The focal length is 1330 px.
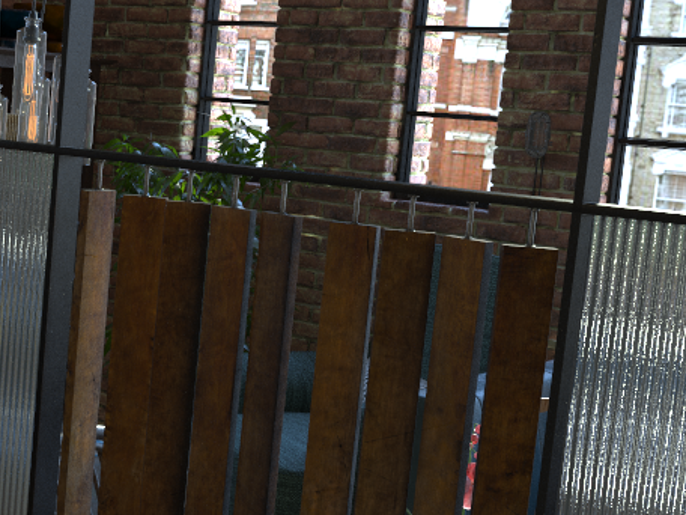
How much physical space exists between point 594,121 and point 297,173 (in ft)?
1.17

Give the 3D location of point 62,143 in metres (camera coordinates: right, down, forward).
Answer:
(-0.39, -0.16, 1.80)

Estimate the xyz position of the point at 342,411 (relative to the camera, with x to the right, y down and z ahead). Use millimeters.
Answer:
(-2, 185, 1620)

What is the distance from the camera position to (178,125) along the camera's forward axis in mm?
5389

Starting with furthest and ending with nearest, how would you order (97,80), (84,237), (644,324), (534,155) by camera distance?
(97,80) → (534,155) → (84,237) → (644,324)

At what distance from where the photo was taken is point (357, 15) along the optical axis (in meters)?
4.97

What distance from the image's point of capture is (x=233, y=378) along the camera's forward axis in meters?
1.69

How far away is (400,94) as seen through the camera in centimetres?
500

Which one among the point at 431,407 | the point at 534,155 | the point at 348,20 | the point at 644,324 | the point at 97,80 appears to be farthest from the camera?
the point at 97,80

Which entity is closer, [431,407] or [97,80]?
[431,407]

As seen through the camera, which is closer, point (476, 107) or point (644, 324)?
point (644, 324)

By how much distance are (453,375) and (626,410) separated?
0.61 ft

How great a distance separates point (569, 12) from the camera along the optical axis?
15.1ft

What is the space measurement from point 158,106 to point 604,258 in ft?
13.5

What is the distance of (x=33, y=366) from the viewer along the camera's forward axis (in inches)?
74.0

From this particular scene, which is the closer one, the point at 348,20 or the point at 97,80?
the point at 348,20

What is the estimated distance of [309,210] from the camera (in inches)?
201

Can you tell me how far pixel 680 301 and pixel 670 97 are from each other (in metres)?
3.44

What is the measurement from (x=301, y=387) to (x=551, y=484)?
314cm

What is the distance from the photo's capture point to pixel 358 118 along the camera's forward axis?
16.4ft

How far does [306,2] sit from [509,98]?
89cm

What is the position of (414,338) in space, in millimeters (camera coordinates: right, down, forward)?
(80, 93, 1581)

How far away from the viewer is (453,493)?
1.55 m
